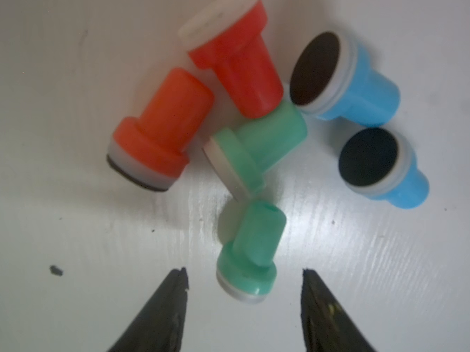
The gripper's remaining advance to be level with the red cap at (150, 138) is 0.6 cm.
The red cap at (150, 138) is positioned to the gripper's left.
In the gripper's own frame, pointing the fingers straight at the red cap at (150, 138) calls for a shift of 3.0 cm left and 5.7 cm up.
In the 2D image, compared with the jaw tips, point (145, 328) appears lower.
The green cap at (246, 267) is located 0.5 cm from the end effector's fingertips.
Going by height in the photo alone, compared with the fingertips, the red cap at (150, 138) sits higher.
